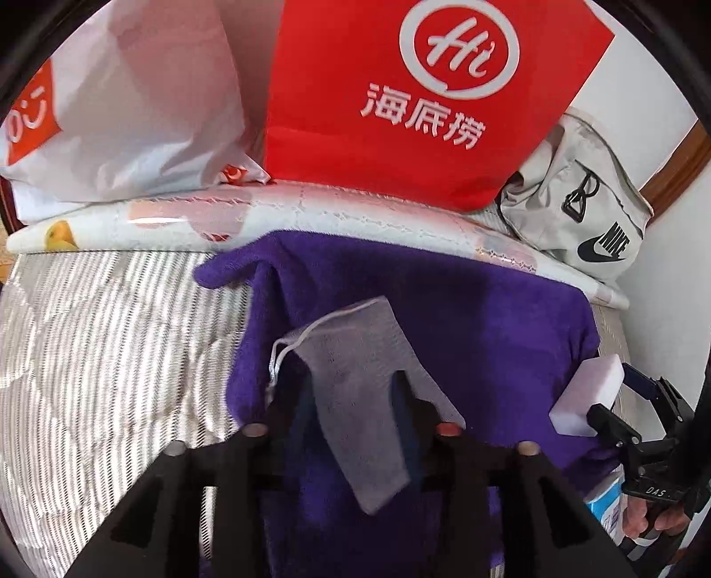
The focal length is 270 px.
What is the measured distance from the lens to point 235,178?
0.183 metres

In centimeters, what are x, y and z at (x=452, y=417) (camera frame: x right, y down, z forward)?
(6.5, 6.9, 15.7)

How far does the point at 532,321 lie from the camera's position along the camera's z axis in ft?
0.722

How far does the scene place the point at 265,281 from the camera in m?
0.133

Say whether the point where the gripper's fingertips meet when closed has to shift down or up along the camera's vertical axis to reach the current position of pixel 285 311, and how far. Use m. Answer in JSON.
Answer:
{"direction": "up", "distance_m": 0.033}

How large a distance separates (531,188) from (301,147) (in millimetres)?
244

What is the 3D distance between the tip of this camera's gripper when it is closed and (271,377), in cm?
3.8

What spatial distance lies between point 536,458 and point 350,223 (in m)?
0.153

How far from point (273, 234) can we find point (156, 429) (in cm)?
13.2

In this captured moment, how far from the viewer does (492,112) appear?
0.147m

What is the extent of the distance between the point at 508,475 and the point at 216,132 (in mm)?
243

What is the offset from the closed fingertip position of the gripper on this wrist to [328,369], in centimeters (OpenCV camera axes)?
(-1.2, -0.2, 1.7)

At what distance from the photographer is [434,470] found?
0.215 feet

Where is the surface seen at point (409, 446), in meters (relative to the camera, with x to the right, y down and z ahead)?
(0.019, 0.044, 0.078)

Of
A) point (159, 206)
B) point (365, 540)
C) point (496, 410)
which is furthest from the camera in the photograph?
point (496, 410)

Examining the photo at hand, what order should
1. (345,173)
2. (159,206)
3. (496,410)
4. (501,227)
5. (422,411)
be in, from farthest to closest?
1. (501,227)
2. (345,173)
3. (496,410)
4. (159,206)
5. (422,411)

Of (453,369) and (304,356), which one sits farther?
(453,369)

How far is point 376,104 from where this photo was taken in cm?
15.1

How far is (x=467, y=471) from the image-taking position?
2.32 inches

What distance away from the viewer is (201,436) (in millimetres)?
124

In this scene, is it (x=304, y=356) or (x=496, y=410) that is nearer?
(x=304, y=356)

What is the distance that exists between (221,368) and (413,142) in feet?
0.684

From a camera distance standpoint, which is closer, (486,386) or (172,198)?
(172,198)

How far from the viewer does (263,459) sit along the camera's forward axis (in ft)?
0.224

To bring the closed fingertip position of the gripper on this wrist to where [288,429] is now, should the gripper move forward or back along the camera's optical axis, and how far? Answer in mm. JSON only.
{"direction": "back", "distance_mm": 53}

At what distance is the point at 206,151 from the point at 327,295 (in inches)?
5.33

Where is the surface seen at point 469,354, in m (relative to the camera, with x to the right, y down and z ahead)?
(0.087, 0.034, 0.187)
